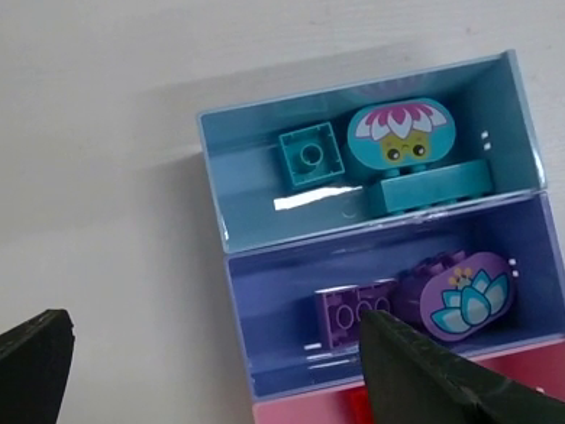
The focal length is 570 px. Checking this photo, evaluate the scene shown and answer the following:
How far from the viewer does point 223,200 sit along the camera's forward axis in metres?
0.352

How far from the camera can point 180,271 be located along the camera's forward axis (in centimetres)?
34.8

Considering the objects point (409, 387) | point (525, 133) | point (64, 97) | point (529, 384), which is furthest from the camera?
point (64, 97)

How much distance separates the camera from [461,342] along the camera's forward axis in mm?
319

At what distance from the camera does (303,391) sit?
10.81 inches

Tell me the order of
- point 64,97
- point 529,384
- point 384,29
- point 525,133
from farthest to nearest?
point 384,29
point 64,97
point 529,384
point 525,133

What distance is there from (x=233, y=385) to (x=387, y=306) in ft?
0.344

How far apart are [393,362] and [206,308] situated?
242mm

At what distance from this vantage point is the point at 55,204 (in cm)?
34.6

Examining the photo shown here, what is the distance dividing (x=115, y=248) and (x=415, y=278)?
0.597ft

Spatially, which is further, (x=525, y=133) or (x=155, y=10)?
(x=155, y=10)

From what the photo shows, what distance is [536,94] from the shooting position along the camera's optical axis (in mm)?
385

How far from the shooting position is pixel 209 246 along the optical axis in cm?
35.2

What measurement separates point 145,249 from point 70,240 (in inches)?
1.87

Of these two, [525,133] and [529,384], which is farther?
[529,384]

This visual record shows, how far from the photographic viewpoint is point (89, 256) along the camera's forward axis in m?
0.343

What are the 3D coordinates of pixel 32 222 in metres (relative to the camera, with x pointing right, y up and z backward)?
(-0.156, -0.006, -0.343)

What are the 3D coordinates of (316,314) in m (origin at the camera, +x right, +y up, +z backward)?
(0.021, -0.064, -0.348)

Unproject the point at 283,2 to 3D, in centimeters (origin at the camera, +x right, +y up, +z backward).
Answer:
(0.0, 13.5, -37.8)

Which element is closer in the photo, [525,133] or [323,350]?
[525,133]

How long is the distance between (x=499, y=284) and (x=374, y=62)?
0.520ft

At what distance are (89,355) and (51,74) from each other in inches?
7.07

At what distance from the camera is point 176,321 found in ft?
1.125
